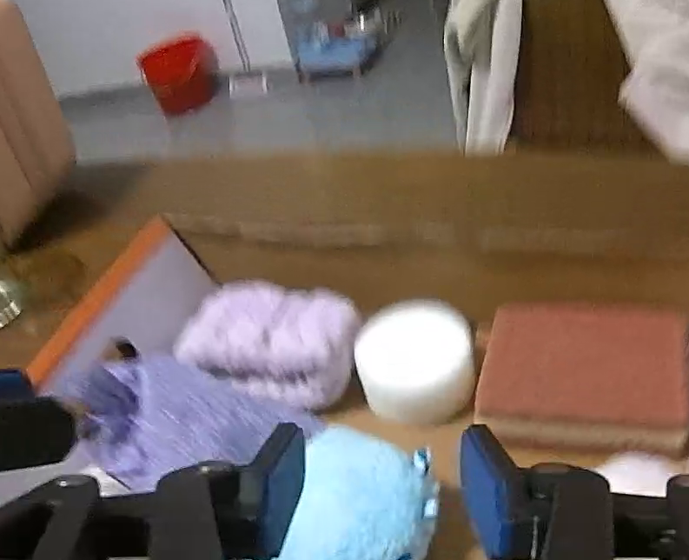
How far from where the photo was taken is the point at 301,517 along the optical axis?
251 millimetres

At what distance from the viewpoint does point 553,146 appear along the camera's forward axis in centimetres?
99.4

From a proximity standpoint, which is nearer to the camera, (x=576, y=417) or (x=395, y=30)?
(x=576, y=417)

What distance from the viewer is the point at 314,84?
2766mm

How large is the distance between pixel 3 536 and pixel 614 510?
0.087 metres

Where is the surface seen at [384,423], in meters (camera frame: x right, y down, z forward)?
(0.020, 0.073, 0.324)

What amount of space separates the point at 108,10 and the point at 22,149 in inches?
108.16

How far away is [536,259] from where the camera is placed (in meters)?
0.312

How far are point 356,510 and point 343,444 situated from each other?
39mm

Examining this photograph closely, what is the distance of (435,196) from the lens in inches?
19.00

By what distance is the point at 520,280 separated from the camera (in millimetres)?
321

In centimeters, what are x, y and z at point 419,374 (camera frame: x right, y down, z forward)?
(3.6, 4.6, 30.9)

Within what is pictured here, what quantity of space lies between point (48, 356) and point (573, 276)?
0.905 feet

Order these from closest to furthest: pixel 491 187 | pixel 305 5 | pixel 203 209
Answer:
pixel 491 187, pixel 203 209, pixel 305 5

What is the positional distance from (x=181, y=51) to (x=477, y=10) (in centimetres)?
224.2

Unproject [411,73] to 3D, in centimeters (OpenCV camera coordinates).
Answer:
(27.7, -87.8, 264.1)

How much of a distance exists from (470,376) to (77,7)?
3282 mm

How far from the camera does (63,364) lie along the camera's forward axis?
32.0 cm

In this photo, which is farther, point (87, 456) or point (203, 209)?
point (203, 209)

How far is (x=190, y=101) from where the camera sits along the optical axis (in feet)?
9.288

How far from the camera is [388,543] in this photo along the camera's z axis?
23.5cm

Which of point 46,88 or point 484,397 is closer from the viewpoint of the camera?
point 484,397

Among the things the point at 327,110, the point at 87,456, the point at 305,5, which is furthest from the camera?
the point at 305,5
